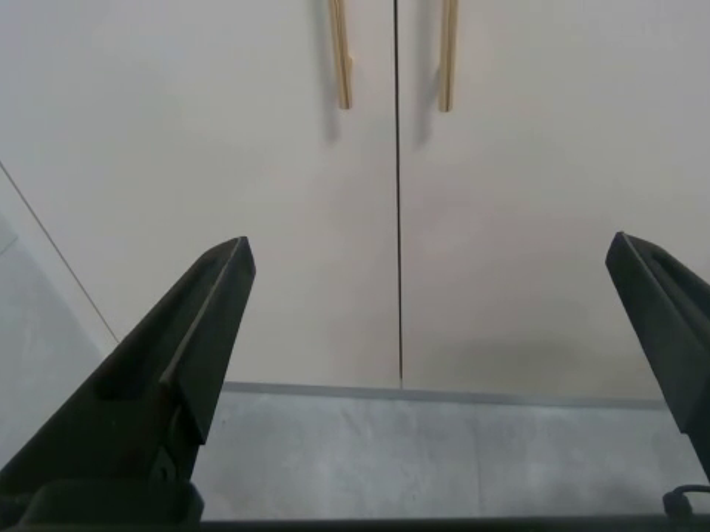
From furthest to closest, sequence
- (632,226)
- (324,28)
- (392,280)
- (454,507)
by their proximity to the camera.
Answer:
(454,507), (392,280), (632,226), (324,28)

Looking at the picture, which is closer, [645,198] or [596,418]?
[645,198]

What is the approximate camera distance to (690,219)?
0.422 metres

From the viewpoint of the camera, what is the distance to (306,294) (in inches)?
21.88

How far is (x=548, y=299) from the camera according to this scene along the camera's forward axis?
513mm

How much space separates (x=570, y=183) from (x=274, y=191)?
27.0 cm

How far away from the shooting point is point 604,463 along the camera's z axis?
669 mm

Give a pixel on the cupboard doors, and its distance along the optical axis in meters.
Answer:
[400,222], 0.469 meters

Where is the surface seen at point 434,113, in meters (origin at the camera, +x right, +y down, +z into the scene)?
(0.064, -0.124, 0.387)

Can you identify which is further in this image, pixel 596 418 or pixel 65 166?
pixel 596 418

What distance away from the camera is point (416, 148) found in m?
0.410

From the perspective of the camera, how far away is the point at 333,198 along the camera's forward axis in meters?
0.458

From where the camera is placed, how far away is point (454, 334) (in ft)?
1.876

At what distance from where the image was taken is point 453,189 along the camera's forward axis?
1.422 ft

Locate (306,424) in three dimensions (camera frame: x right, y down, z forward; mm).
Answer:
(-73, 245, 753)

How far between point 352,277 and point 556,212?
219 mm

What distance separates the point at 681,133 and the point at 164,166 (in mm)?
448

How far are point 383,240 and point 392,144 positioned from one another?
108 mm
